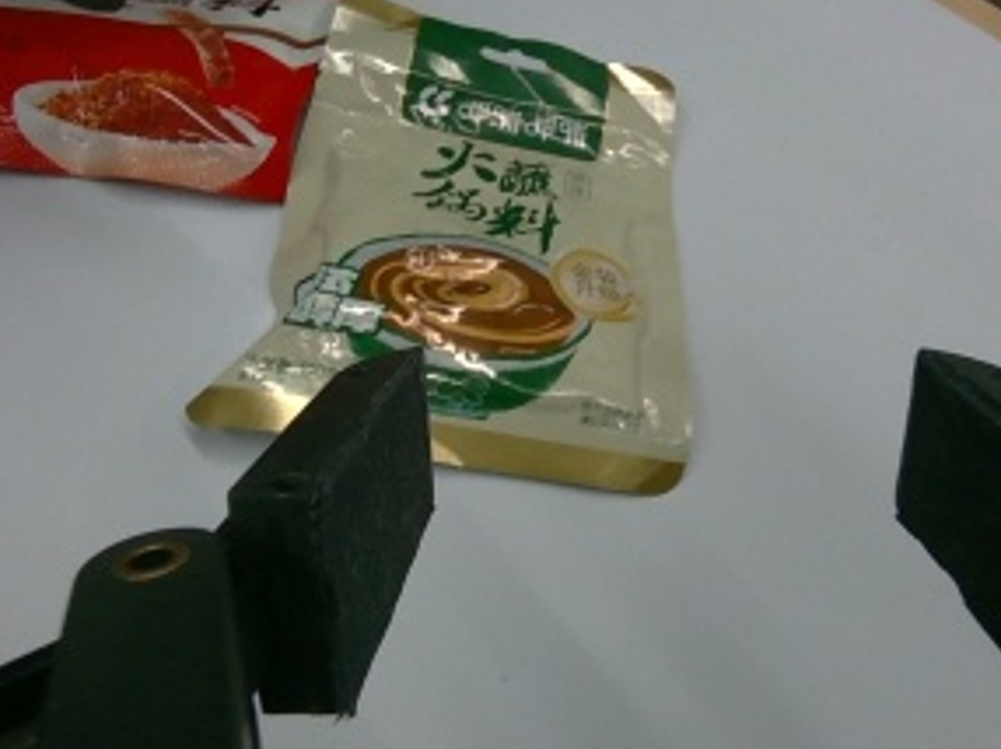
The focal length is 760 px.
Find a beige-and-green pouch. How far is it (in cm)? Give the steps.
Location: (463, 246)
Endpoints: (283, 208), (681, 273)
Size in pixels = sqrt((681 - 283)^2 + (273 - 208)^2) = 403 px
Physical size: about 12.5 cm
Depth = focal length * physical size / size in pixels = 760 * 12.5 / 403 = 23.6 cm
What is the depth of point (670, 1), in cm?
36.1
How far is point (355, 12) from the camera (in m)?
0.271
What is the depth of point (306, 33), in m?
0.281
